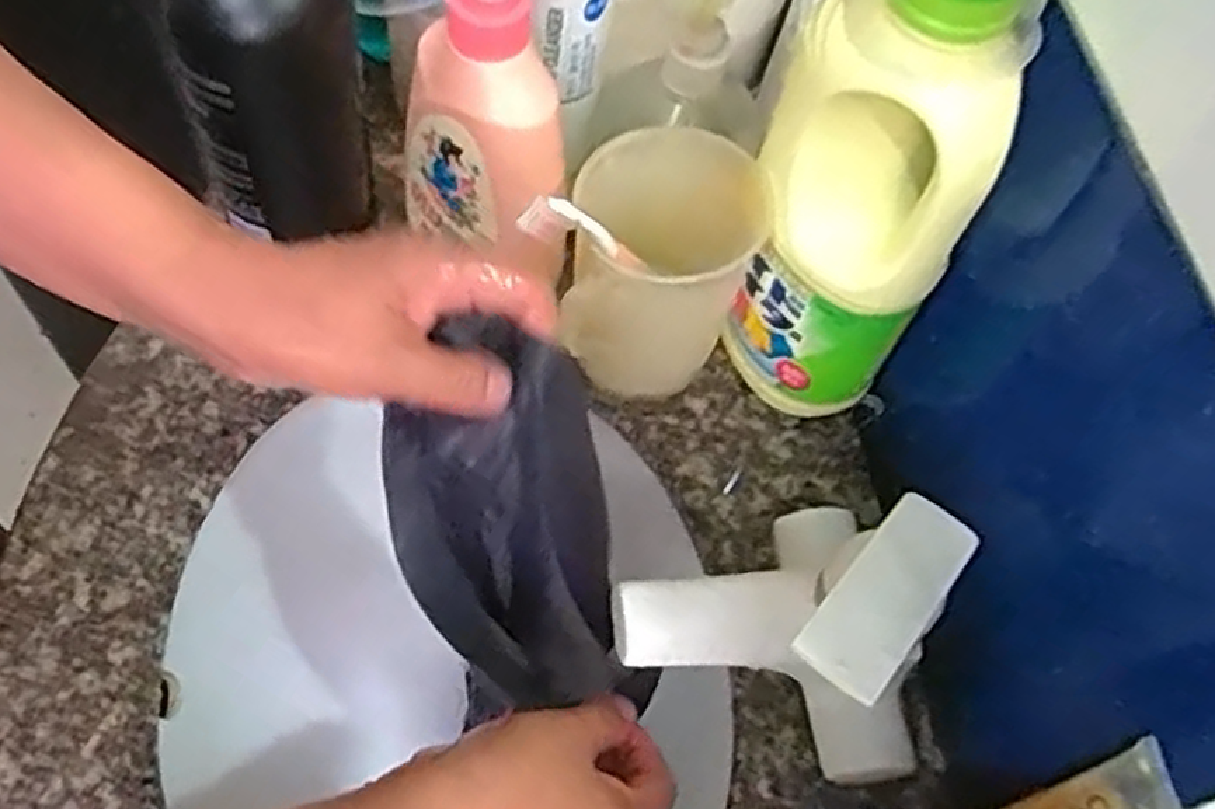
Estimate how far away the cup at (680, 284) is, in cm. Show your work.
Edge pixels: (660, 125), (660, 399)
True size ≈ 13.8 cm
Apparent size = 399 - 125 = 274 px
Focal length ≈ 980 px
Depth = focal length · true size / apparent size = 980 · 13.8 / 274 = 49.4 cm
